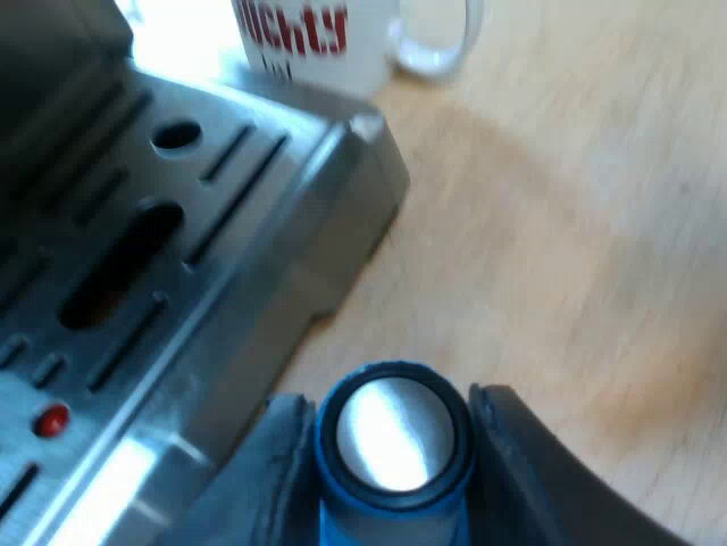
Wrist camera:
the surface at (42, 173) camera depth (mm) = 257
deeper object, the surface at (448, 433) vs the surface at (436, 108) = surface at (436, 108)
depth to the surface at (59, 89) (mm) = 278
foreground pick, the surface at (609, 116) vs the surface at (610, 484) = surface at (610, 484)
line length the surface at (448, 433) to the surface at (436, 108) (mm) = 263
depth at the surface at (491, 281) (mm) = 281
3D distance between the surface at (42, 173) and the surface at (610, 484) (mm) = 230
